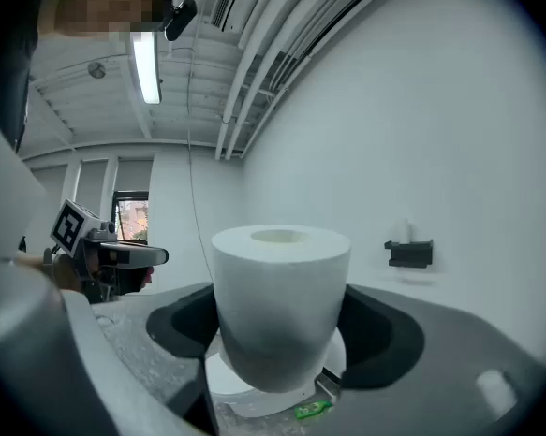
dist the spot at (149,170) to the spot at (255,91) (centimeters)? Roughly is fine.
Measured point to point, the spot at (149,170) and the spot at (255,91) are 218 cm apart.
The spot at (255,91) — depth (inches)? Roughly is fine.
From where the picture was taken, the spot at (255,91) is about 43 in away.
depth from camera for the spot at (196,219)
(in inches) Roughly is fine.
The estimated depth of the spot at (196,219) from the camera is 81 in.
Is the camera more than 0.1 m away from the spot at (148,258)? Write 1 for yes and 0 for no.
1
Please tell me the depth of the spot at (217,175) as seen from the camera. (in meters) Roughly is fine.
Measured from the camera, the spot at (217,175) is 2.30 m away.
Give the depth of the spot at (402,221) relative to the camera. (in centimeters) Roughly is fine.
The depth of the spot at (402,221) is 48 cm.
